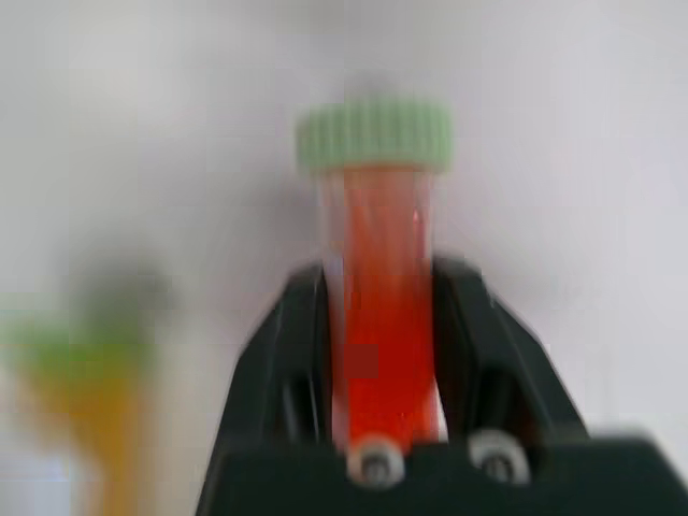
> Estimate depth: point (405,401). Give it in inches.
3.3 in
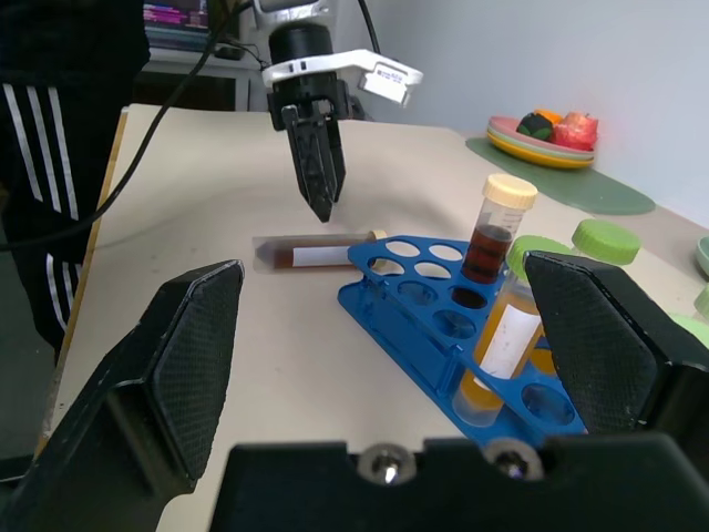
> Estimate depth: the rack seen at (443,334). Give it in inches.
10.2 in
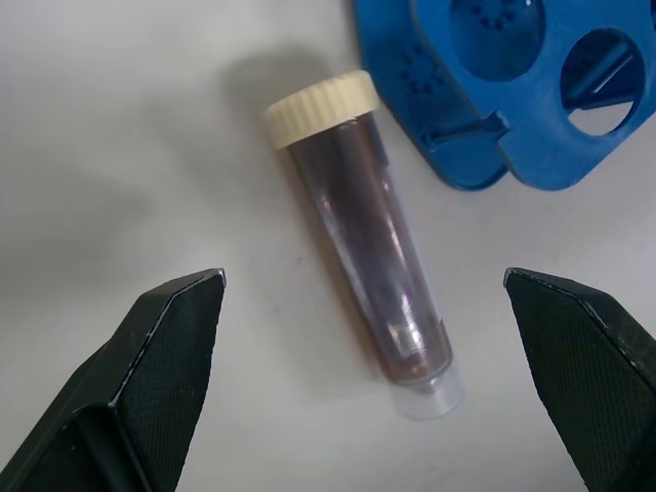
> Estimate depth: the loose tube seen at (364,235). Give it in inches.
5.1 in
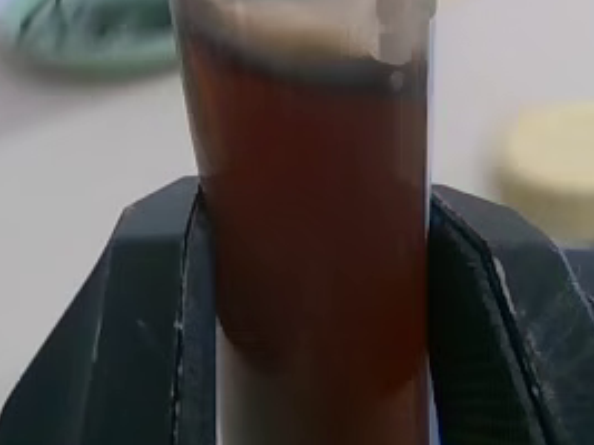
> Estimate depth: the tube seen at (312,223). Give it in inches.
3.2 in
